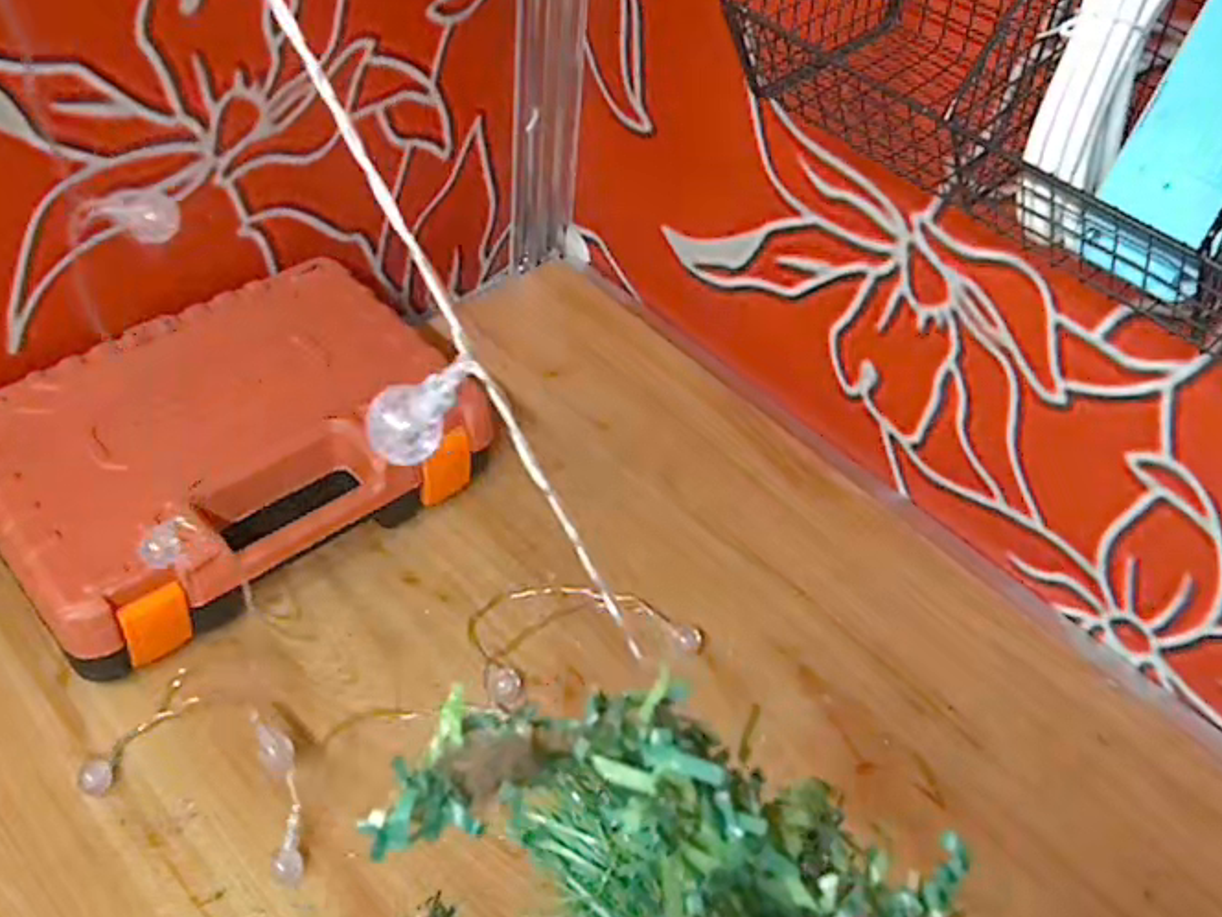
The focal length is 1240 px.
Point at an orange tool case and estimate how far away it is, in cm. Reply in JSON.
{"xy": [201, 429], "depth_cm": 71.0}
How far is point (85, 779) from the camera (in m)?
0.61
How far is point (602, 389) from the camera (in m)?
0.85
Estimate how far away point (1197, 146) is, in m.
0.46
